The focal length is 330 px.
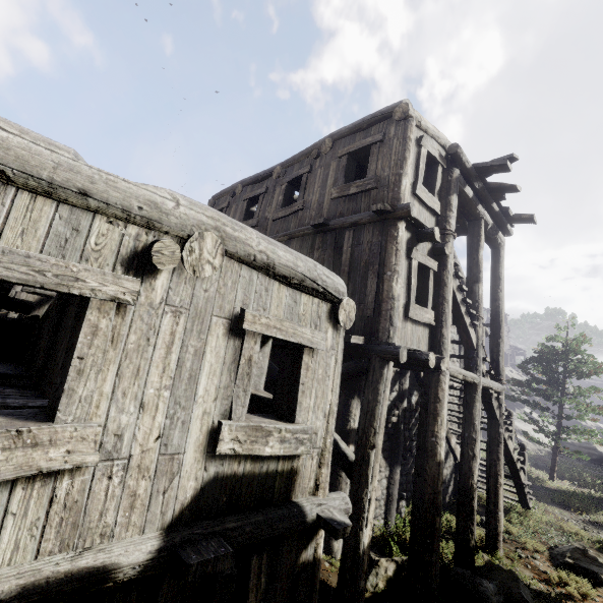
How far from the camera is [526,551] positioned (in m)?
10.3

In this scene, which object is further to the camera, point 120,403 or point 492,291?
point 492,291

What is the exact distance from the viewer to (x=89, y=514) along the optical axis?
2.39 metres

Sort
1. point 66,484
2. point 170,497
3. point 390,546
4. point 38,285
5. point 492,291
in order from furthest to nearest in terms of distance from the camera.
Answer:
point 492,291
point 390,546
point 170,497
point 66,484
point 38,285

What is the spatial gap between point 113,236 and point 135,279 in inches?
15.1

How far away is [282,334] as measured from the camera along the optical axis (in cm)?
364

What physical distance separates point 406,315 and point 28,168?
6.19 metres

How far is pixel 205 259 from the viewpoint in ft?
10.0

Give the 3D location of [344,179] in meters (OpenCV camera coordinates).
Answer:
(1.07, -3.07, 8.13)

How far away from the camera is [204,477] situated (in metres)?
3.06

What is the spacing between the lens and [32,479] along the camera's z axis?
7.09 feet

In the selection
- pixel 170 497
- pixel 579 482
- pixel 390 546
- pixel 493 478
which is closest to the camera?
pixel 170 497

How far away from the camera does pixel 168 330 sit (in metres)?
2.84

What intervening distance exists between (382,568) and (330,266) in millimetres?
6820

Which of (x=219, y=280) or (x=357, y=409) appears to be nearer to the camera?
(x=219, y=280)

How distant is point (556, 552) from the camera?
1035cm

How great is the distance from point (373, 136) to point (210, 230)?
623 cm

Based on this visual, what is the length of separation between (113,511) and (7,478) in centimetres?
81

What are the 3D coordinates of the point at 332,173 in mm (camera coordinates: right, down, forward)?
(805, -3409, 8581)

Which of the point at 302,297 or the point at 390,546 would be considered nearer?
the point at 302,297

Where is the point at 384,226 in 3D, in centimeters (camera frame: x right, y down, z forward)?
(174, -159, 685)

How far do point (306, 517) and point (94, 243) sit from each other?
3.65m

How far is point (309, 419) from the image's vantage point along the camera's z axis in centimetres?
407
